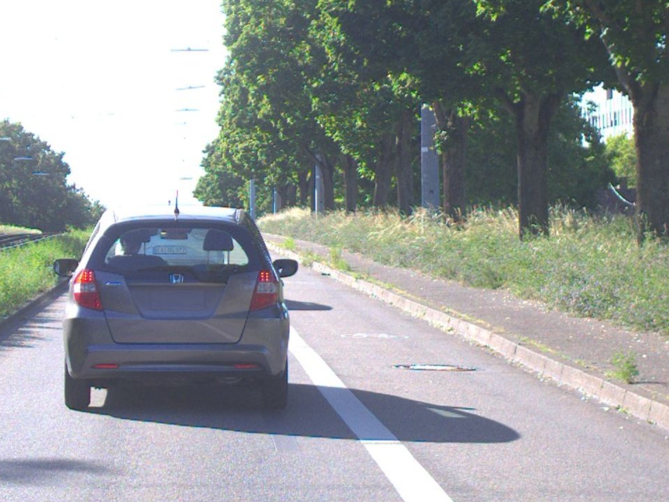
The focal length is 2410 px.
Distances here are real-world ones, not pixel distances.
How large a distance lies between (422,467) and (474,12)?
95.2 feet

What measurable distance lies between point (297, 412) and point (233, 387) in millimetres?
585

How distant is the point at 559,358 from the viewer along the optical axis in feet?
75.9

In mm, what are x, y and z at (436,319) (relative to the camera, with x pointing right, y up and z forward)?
(1316, -891, 31317)

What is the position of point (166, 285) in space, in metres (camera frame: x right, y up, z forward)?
(-1.17, -0.24, 16.68)

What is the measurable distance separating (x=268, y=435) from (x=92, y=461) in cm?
206

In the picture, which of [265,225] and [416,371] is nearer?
[265,225]

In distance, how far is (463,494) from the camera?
41.6ft

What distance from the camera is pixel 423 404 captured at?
1840 cm

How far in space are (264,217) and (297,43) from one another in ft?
173

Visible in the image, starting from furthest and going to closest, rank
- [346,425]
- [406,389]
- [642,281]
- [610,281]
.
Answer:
[610,281] → [642,281] → [406,389] → [346,425]

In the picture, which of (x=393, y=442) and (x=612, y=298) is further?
(x=612, y=298)

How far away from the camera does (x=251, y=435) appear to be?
15.7m

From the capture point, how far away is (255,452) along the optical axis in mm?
14590

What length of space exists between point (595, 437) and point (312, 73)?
171ft

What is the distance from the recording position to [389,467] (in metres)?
13.9

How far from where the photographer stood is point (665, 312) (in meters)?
26.0

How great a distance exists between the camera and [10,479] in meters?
13.0

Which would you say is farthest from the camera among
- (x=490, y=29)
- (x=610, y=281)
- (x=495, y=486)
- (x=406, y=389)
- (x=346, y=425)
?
(x=490, y=29)

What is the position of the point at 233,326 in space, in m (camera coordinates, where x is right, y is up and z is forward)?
(-0.70, -0.52, 16.71)

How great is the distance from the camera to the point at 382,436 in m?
15.8

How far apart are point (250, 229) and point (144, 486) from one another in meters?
4.38

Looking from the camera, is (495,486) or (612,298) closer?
(495,486)
